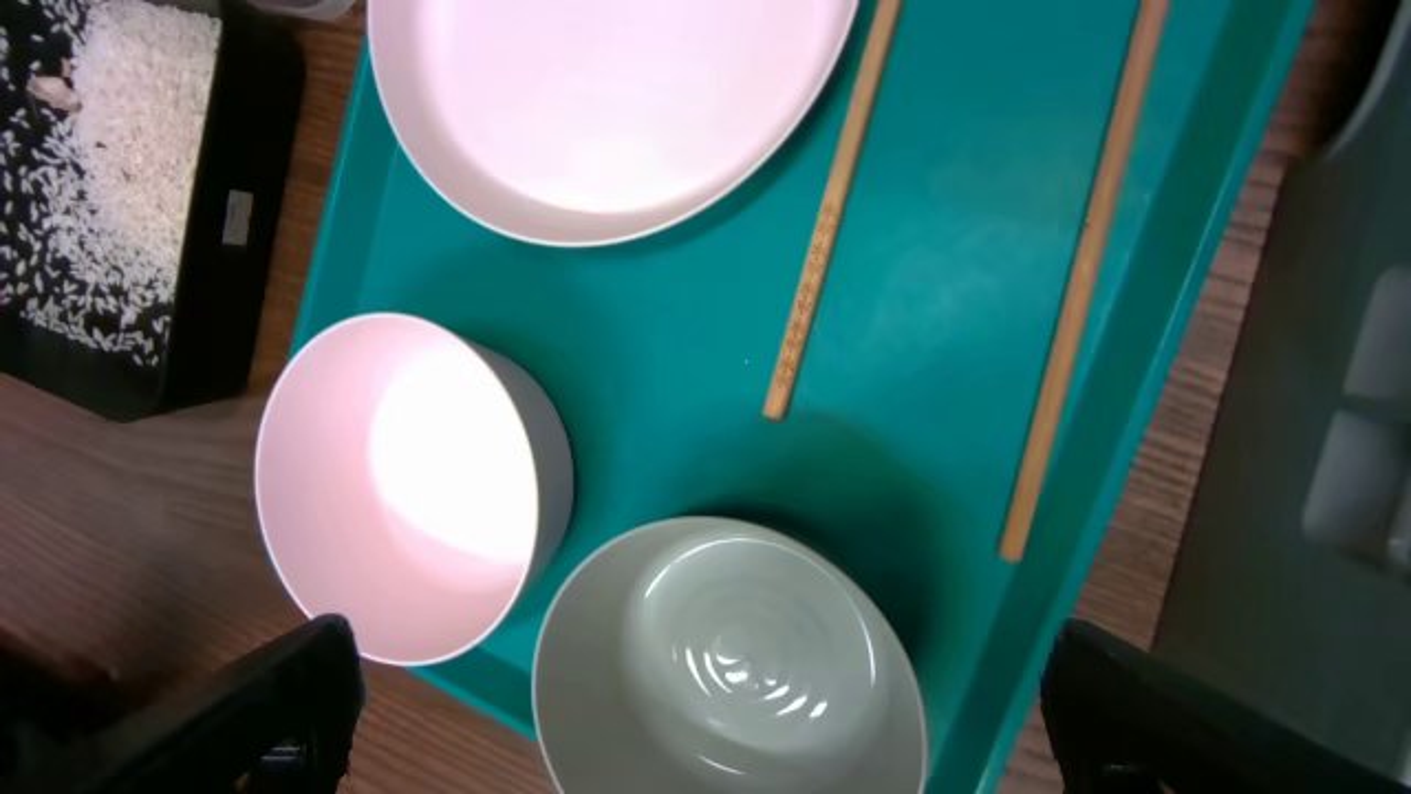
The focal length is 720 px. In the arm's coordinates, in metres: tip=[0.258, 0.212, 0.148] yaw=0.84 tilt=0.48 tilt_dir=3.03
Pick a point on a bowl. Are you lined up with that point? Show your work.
Bowl: pixel (413, 464)
Where the gripper would land: (833, 478)
Error right in the picture ~ -0.169 m
Error up in the picture ~ -0.003 m
Picture right, in the arm's axes = (cos(yaw), sin(yaw)) = (cos(0.84), sin(0.84)) = (0.667, 0.745)
Picture up, in the arm's axes = (-sin(yaw), cos(yaw)) = (-0.745, 0.667)
Move = error right * picture right + error up * picture up = -0.169 * (0.667, 0.745) + (-0.003) * (-0.745, 0.667) = (-0.110, -0.128) m
New position = tip + move = (0.258, 0.212) + (-0.110, -0.128) = (0.148, 0.084) m
Length of the move = sqrt((-0.110)**2 + (-0.128)**2) = 0.169 m
Lined up (within 0.02 m)? 0.169 >= 0.02, so no
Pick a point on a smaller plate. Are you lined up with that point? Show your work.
Smaller plate: pixel (585, 113)
Where the gripper would land: (833, 478)
Error right in the picture ~ -0.092 m
Error up in the picture ~ 0.130 m
Picture right, in the arm's axes = (cos(yaw), sin(yaw)) = (cos(0.84), sin(0.84)) = (0.667, 0.745)
Picture up, in the arm's axes = (-sin(yaw), cos(yaw)) = (-0.745, 0.667)
Move = error right * picture right + error up * picture up = -0.092 * (0.667, 0.745) + 0.130 * (-0.745, 0.667) = (-0.158, 0.018) m
New position = tip + move = (0.258, 0.212) + (-0.158, 0.018) = (0.100, 0.230) m
Length of the move = sqrt((-0.158)**2 + 0.018**2) = 0.159 m
Lined up (within 0.02 m)? 0.159 >= 0.02, so no
